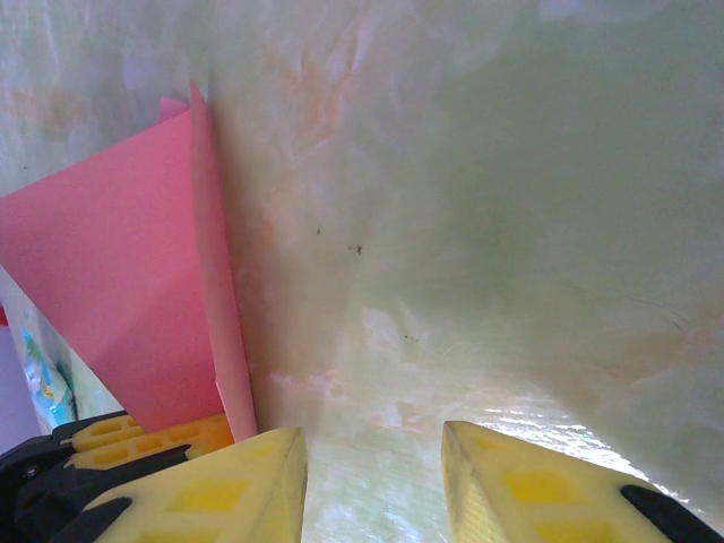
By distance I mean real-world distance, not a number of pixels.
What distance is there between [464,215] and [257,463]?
6.8 centimetres

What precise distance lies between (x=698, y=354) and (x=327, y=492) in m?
0.13

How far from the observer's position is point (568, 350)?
94mm

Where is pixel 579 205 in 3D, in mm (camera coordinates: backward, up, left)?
(-87, 13, -42)

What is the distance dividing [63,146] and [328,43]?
23.3 centimetres

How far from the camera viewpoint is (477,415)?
0.371ft

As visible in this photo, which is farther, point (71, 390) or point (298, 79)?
point (71, 390)

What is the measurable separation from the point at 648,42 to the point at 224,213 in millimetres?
140

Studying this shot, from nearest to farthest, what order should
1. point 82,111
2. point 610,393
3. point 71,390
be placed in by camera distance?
point 610,393 < point 82,111 < point 71,390

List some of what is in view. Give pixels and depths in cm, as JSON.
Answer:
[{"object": "paper plane", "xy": [126, 284], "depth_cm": 16.3}]

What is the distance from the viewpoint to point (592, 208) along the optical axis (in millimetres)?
85

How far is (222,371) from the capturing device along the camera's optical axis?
6.31 inches

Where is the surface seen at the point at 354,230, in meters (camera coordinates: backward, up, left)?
(-0.127, 0.012, 0.003)

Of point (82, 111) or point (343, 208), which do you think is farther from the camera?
point (82, 111)

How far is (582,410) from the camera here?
0.10 m

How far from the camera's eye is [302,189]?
13.7cm

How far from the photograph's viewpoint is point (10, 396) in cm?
58.3

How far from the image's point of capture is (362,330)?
0.13 metres
